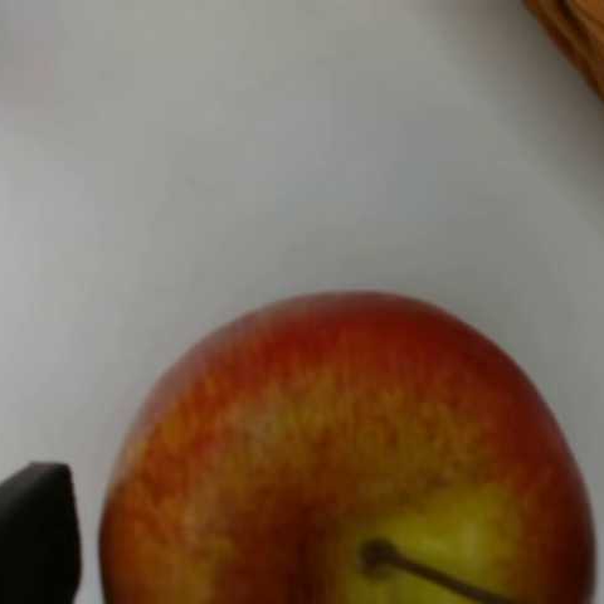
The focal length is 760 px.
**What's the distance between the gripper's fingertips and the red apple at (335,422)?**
It's 2.3 cm.

